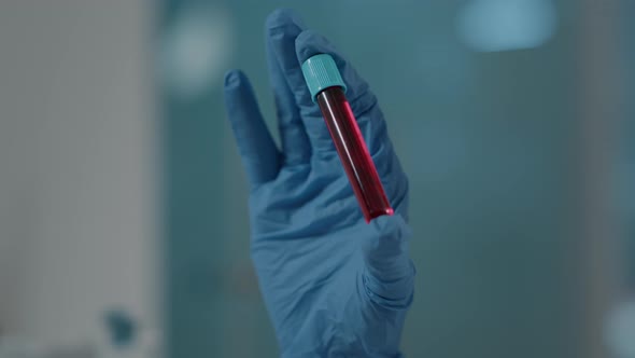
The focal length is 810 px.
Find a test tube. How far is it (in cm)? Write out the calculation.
Position in the image: (346, 134)
Edges: (313, 56), (378, 216)
Apparent size = √((378 - 313)² + (216 - 56)²) = 173 px
Actual size ≈ 8.5 cm
Distance = focal length · actual size / apparent size = 810 · 8.5 / 173 = 39.8 cm
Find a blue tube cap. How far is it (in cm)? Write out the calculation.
Position in the image: (322, 74)
Edges: (307, 59), (344, 91)
Apparent size = √((344 - 307)² + (91 - 59)²) = 49 px
Actual size ≈ 2.5 cm
Distance = focal length · actual size / apparent size = 810 · 2.5 / 49 = 41.3 cm
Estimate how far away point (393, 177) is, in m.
0.456
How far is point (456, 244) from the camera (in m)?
0.602
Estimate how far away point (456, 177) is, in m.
0.607
